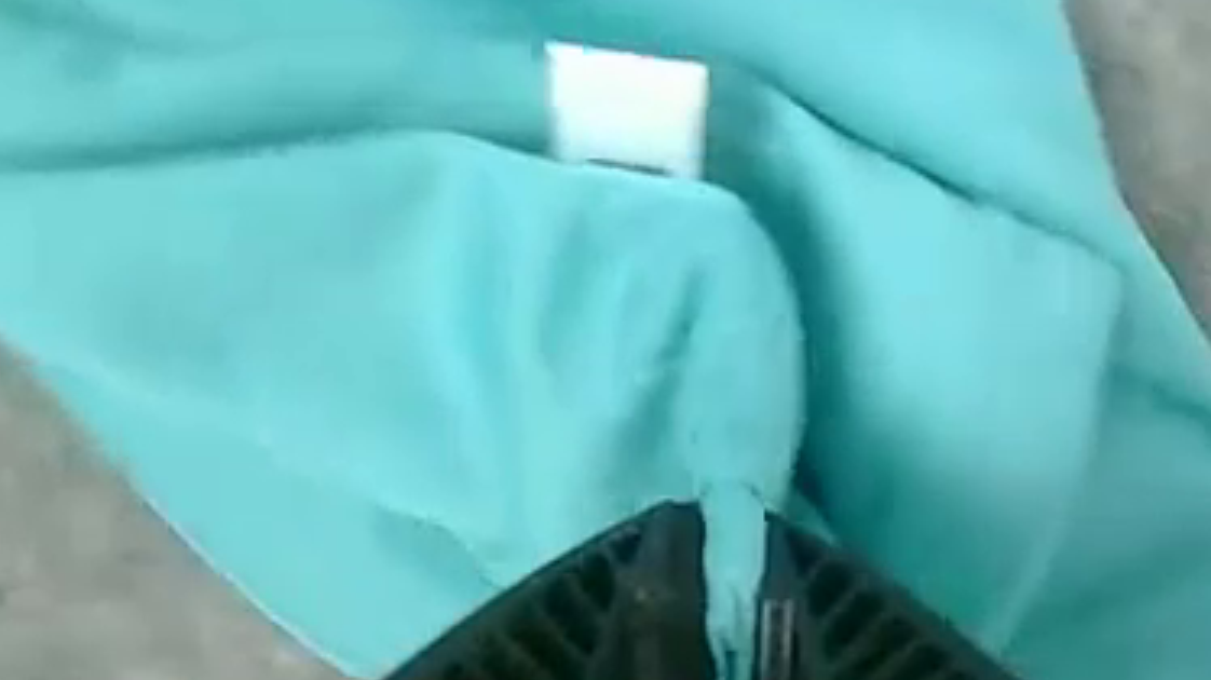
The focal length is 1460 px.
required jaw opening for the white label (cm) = 1.2
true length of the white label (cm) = 1.6
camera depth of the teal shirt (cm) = 14.8
